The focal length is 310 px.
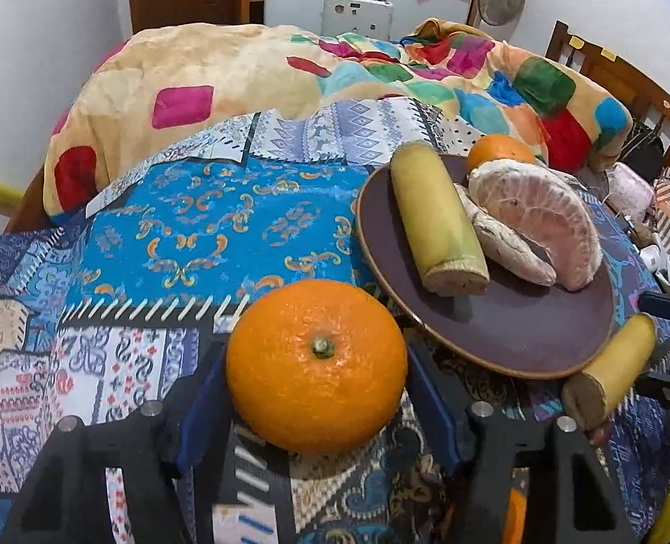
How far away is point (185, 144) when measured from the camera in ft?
1.06

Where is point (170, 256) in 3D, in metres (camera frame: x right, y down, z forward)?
(-0.099, -0.009, 0.169)

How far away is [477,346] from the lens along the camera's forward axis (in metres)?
0.13

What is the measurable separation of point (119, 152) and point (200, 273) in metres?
0.37

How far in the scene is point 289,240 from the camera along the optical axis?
184mm

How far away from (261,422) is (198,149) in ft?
1.02

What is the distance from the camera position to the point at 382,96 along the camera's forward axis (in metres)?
0.36

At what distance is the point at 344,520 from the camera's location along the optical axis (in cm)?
9.6

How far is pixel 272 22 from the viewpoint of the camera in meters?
1.38

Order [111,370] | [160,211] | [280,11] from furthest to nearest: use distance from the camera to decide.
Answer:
[280,11] > [160,211] > [111,370]

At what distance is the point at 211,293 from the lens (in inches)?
6.20

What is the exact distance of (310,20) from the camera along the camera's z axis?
140.0 centimetres

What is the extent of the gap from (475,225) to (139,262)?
0.21 metres

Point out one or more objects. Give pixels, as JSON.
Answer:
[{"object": "small orange", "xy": [512, 528]}]

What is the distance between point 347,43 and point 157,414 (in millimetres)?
987

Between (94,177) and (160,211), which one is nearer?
(160,211)

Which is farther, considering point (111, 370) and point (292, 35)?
point (292, 35)

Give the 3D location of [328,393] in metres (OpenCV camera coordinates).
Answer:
(-0.002, 0.035, 0.085)
